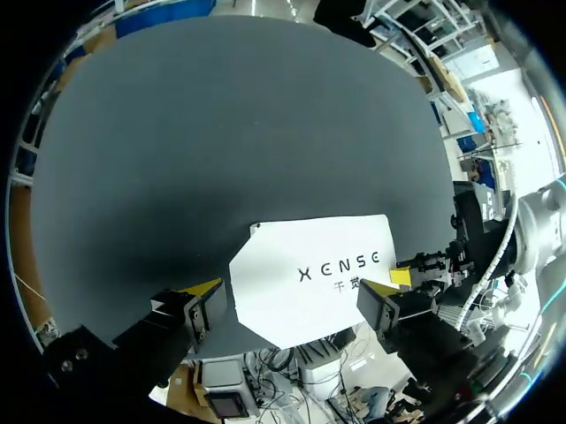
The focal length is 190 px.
<question>between the point at (365, 327) and the point at (369, 253) which is further from camera</question>
<answer>The point at (365, 327).</answer>
<question>Tell me whether the point at (179, 140) is closer to the camera than the point at (309, 149). Write 1 for yes and 0 for no.</question>
<answer>1</answer>
<question>How distant is the point at (365, 327) from the point at (402, 224)?</question>
<answer>About 134.0 cm.</answer>
<question>How far does the point at (309, 149) sit from the point at (368, 362)?</question>
<answer>About 201.4 cm.</answer>
